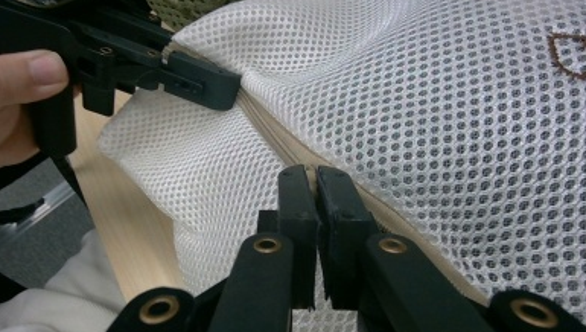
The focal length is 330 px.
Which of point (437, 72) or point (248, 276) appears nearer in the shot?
point (248, 276)

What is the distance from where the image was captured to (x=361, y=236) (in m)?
0.073

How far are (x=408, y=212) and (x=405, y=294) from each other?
4.8 centimetres

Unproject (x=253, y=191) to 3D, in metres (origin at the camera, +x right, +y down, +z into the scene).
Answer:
(-0.016, 0.010, 0.136)

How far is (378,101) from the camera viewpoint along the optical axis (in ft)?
0.378

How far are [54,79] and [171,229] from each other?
142mm

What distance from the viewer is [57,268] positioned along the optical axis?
99.1 cm

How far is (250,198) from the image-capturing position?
0.441ft

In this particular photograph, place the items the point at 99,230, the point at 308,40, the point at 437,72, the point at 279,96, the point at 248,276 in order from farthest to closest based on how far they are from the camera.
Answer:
the point at 99,230 → the point at 308,40 → the point at 279,96 → the point at 437,72 → the point at 248,276

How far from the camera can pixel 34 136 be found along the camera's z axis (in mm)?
200

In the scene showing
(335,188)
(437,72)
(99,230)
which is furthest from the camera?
(99,230)

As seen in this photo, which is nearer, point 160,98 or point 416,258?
point 416,258

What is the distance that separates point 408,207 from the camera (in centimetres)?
10.0

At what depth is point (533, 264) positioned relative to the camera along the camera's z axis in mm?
91

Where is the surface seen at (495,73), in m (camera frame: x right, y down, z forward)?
(0.063, -0.029, 0.106)

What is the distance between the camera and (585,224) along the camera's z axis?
89 mm

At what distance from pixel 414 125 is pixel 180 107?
12.8 cm

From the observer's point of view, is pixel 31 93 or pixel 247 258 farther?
pixel 31 93

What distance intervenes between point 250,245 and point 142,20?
171mm

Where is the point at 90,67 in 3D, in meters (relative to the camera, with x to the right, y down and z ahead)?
(-0.096, -0.046, 0.153)

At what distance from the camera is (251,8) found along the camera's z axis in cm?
17.4

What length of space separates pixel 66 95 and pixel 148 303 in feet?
0.598

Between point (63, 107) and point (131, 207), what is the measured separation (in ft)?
0.368
